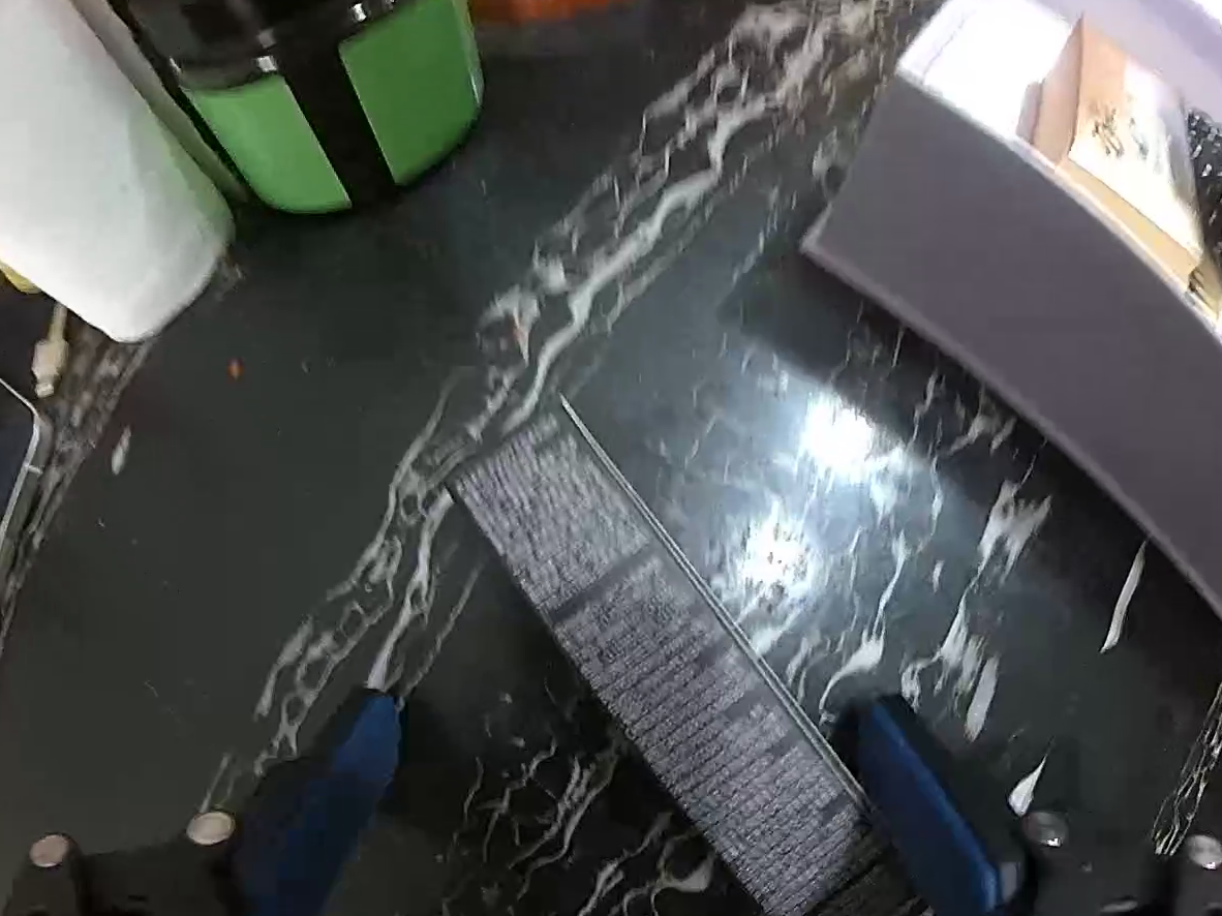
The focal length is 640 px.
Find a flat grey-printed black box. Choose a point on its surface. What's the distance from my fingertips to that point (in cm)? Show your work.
Where the fingertips would meet: pixel (620, 684), depth ~ 13.1 cm
Flat grey-printed black box: pixel (677, 669), depth ~ 11.1 cm
Forward = object depth - fingertip depth = 11.1 - 13.1 = -2.0 cm
Right of the fingertips ~ 1.0 cm
Down from the fingertips ~ -0.8 cm
Straight-line distance = sqrt(forward**2 + right**2 + down**2) = sqrt((-2.0)**2 + 1.0**2 + (-0.8)**2) = 2.4 cm
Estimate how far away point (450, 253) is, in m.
0.133
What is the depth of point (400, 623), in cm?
11.4
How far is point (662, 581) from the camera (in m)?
0.115
